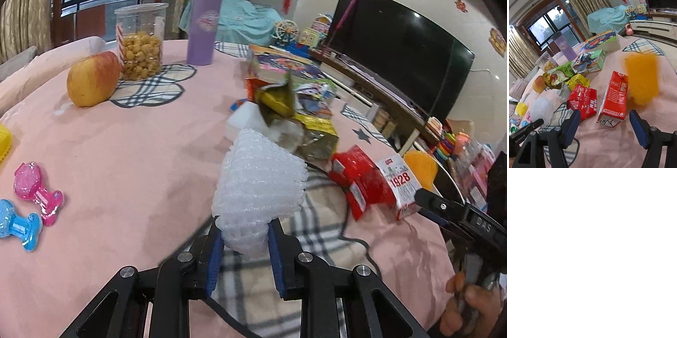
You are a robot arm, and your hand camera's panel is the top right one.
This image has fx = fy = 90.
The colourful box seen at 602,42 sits 0.340 metres from the camera.
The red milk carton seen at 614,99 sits 0.128 metres from the camera.
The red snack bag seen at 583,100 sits 0.179 metres from the camera.
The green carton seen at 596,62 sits 0.266 metres from the camera.
